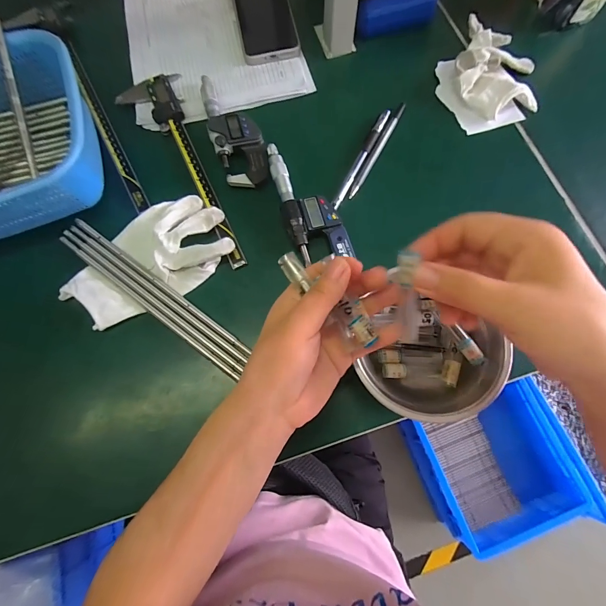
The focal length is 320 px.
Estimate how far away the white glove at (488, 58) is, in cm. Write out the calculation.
Edge pixels: (476, 15), (476, 112)
True span across the view ≈ 11.6 cm
Span in the image = 112 - 15 = 97 px
Depth = focal length * true span / span in the image = 320 * 11.6 / 97 = 38.3 cm
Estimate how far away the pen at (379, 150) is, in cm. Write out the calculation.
Edge pixels: (403, 103), (350, 200)
True span across the view ≈ 12.6 cm
Span in the image = sqrt((403 - 350)^2 + (200 - 103)^2) = 111 px
Depth = focal length * true span / span in the image = 320 * 12.6 / 111 = 36.3 cm
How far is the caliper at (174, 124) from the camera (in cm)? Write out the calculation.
Edge pixels: (125, 90), (246, 263)
True span across the view ≈ 23.9 cm
Span in the image = sqrt((246 - 125)^2 + (263 - 90)^2) = 211 px
Depth = focal length * true span / span in the image = 320 * 23.9 / 211 = 36.2 cm
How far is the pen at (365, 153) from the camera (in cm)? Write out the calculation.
Edge pixels: (388, 109), (333, 209)
True span across the view ≈ 13.0 cm
Span in the image = sqrt((388 - 333)^2 + (209 - 109)^2) = 114 px
Depth = focal length * true span / span in the image = 320 * 13.0 / 114 = 36.5 cm
